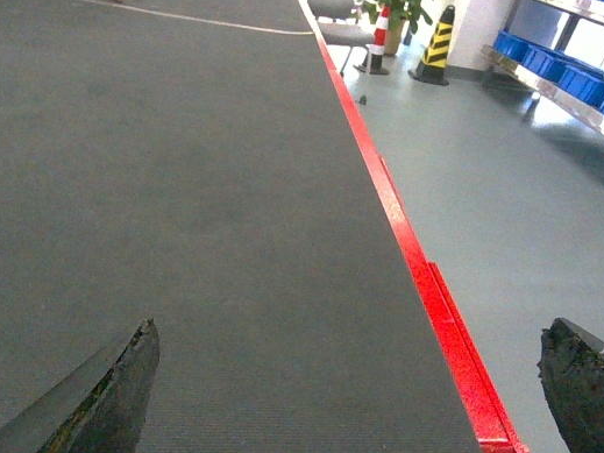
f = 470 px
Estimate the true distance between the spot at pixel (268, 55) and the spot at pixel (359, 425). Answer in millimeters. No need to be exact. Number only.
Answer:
949
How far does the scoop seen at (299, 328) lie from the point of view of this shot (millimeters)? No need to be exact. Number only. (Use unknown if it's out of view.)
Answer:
unknown
